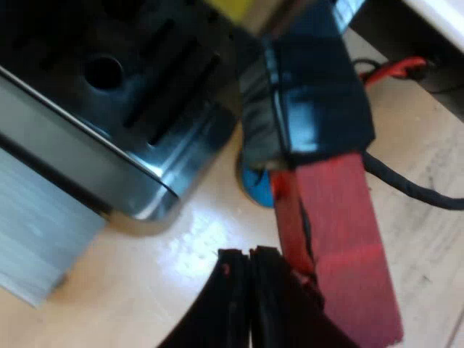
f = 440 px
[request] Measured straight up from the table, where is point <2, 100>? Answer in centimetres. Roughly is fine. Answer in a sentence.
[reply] Its height is 5cm.
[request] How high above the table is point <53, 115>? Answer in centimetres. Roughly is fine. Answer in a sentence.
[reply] It's 5cm up.
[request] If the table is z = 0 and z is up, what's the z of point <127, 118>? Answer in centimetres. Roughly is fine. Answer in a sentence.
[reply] Its height is 6cm.
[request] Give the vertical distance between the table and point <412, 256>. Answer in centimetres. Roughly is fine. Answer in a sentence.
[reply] Its height is 0cm.
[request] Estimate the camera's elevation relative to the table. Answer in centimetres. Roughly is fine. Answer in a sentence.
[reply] It's 28cm up.
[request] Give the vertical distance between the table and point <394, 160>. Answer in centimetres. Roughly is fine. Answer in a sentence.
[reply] Its height is 0cm.
